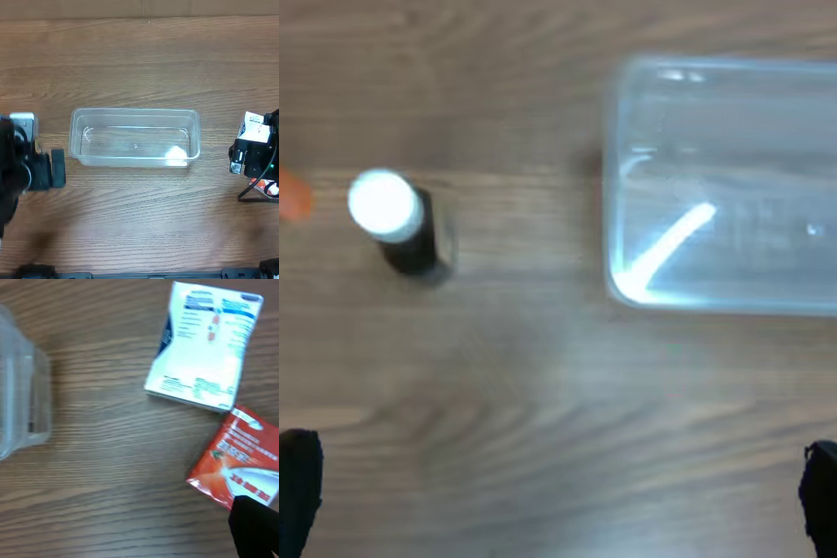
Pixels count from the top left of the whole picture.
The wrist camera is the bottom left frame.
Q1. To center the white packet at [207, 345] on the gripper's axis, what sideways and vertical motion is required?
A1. Move the gripper 0.091 m right and 0.036 m up.

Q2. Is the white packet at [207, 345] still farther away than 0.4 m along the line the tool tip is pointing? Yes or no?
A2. No.

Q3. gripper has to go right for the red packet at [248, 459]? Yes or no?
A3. Yes.

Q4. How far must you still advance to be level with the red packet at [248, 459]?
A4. 0.119 m along the approach axis.

